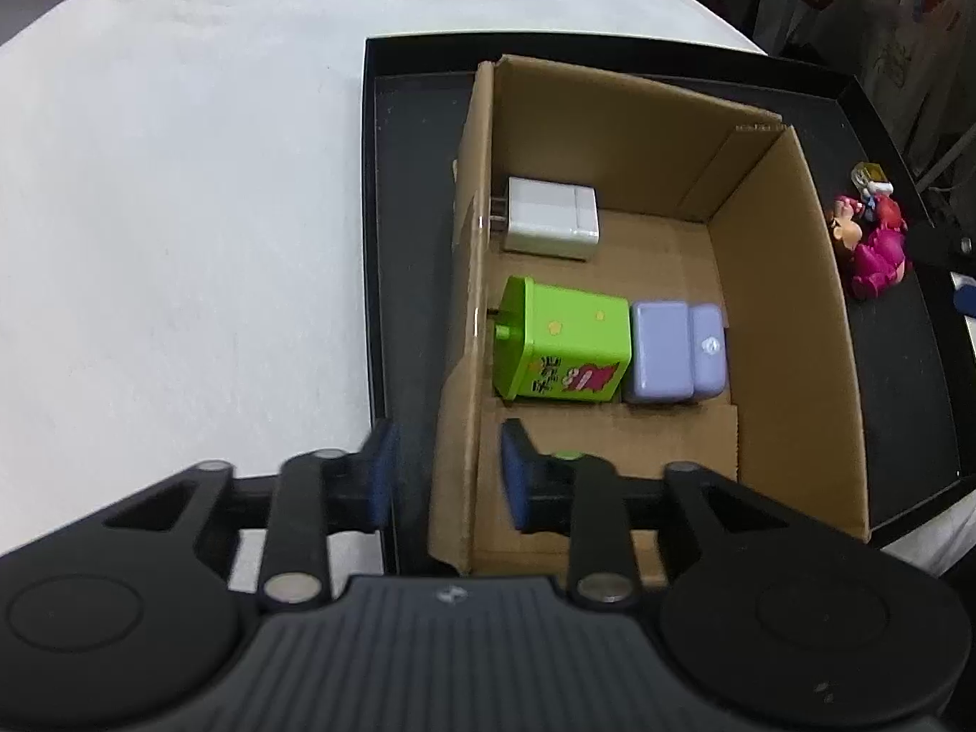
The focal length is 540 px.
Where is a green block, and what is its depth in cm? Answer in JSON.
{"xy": [560, 350], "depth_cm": 20.1}
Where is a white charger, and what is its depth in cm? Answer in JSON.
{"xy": [553, 218], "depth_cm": 25.0}
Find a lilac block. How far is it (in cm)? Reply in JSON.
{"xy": [675, 354], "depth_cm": 21.0}
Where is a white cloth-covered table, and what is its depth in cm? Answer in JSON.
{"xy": [133, 186], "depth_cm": 29.2}
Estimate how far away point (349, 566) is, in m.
0.21
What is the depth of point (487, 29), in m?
0.36
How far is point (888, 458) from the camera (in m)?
0.23
